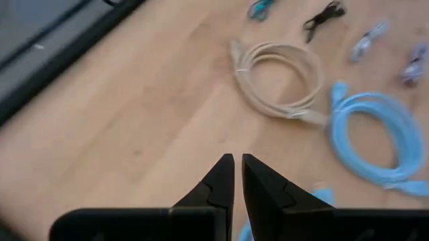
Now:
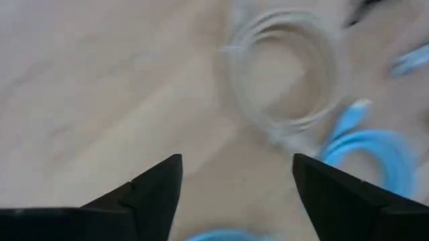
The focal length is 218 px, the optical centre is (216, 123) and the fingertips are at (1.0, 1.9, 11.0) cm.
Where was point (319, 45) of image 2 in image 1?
[295, 56]
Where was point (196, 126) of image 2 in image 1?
[233, 125]
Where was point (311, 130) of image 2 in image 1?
[315, 106]
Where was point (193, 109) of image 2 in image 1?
[227, 115]
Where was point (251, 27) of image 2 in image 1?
[247, 56]
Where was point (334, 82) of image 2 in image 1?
[316, 74]
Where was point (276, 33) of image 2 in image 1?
[264, 56]
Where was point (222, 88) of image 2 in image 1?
[241, 96]
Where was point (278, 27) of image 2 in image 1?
[264, 52]
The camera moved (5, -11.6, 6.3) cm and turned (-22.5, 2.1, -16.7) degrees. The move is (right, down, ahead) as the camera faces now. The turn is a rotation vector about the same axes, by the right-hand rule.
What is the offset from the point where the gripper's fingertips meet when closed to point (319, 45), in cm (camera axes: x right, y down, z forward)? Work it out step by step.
In image 1: (295, 56)
Lens distortion: small
Without the rotation = (295, 56) rotated by (22.5, -2.1, 16.7) degrees = (334, -21)
Disparity in y = -21 - 45 = -66 px
Pixels from centre = -21 - 123 = -144 px
Depth = (focal length * move down - pixels from centre * move ahead) / disparity = (218 * (-11.6) - (-144) * 6.3) / (-66) = (-2528.8 - (-907.2)) / (-66) = -1621.6 / (-66) = 24.6 cm
Right of the camera: about 11.7 cm
Down from the camera: about -8.9 cm
Offset = (right, down, depth) - fingertips = (11.7, -8.9, 24.6) - (1.0, 1.9, 11.0) = (10.7, -10.8, 13.6) cm
Is that point where the fingertips would close? no
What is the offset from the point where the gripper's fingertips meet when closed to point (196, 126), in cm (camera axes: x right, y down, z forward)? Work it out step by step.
In image 1: (233, 125)
Lens distortion: small
Without the rotation = (233, 125) rotated by (22.5, -2.1, 16.7) degrees = (238, 41)
Disparity in y = 41 - 126 = -85 px
Pixels from centre = 41 - 123 = -82 px
Depth = (focal length * move down - pixels from centre * move ahead) / disparity = (218 * (-11.6) - (-82) * 6.3) / (-85) = (-2528.8 - (-516.6)) / (-85) = -2012.2 / (-85) = 23.7 cm
Right of the camera = (x - centre x) * depth / focal length = (196 - 216) * 23.7 / 218 = -2.2 cm
Down from the camera = (y - centre y) * depth / focal length = (126 - 123) * 23.7 / 218 = 0.3 cm
Offset = (right, down, depth) - fingertips = (-2.2, 0.3, 23.7) - (1.0, 1.9, 11.0) = (-3.2, -1.6, 12.7) cm
Is that point where the fingertips would close? no
